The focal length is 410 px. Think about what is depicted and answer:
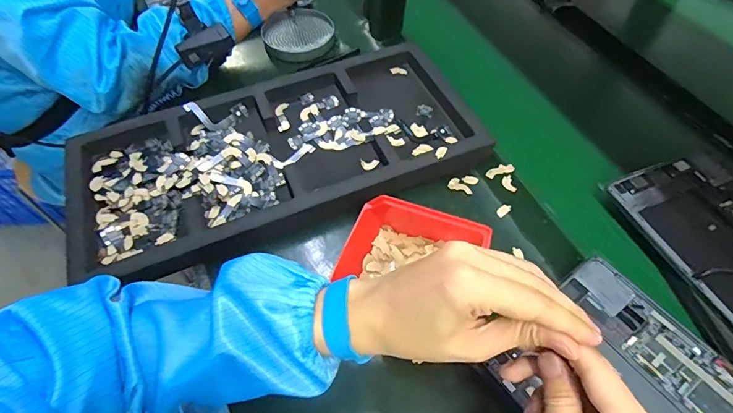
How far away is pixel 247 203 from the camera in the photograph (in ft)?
1.577

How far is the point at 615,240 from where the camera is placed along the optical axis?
1.568 ft

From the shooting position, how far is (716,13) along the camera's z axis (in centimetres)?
85.2

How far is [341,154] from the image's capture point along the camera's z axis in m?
0.524

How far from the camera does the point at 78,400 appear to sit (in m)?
0.267

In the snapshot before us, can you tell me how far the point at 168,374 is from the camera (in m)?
0.291

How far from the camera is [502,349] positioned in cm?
25.4

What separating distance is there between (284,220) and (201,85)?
296 mm

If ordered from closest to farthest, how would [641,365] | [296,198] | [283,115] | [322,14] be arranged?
[641,365]
[296,198]
[283,115]
[322,14]

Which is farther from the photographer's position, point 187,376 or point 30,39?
point 30,39

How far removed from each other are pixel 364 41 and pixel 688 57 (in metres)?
0.790

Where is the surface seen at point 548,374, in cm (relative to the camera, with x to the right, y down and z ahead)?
(11.4, 10.5, 25.8)

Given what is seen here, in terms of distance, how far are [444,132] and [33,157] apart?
2.414ft

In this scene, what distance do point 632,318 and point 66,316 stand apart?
1.558 ft

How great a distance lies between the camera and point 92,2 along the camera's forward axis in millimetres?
515

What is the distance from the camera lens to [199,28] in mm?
553

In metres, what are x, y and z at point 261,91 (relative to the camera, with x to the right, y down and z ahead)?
(-0.144, -0.158, 0.566)

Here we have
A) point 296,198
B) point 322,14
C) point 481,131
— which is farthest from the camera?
point 322,14

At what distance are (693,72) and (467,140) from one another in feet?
2.619

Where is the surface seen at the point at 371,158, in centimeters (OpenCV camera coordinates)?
(0.6, -6.0, 51.6)

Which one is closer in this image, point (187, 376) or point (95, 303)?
point (187, 376)

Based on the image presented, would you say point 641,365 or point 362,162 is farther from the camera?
point 362,162

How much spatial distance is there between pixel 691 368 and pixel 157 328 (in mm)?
447
